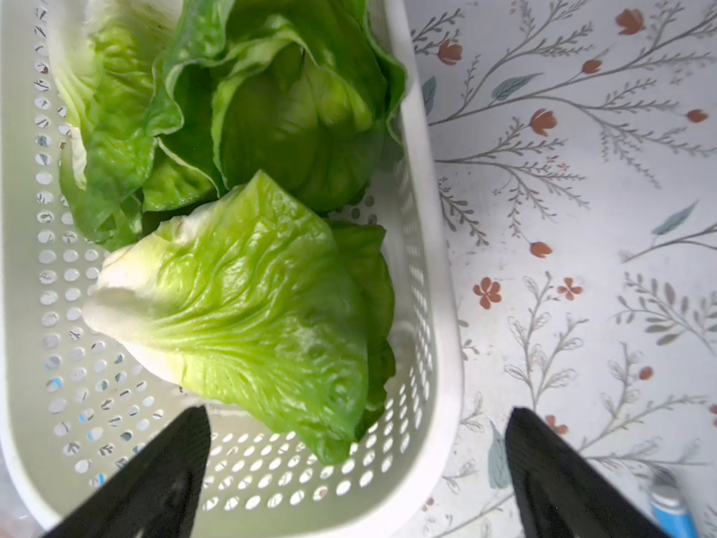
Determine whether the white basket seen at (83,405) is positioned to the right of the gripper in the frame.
no
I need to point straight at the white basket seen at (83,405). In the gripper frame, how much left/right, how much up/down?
16.9 centimeters left, then 9.4 centimeters down
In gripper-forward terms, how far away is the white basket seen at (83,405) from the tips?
approx. 7.9 centimeters
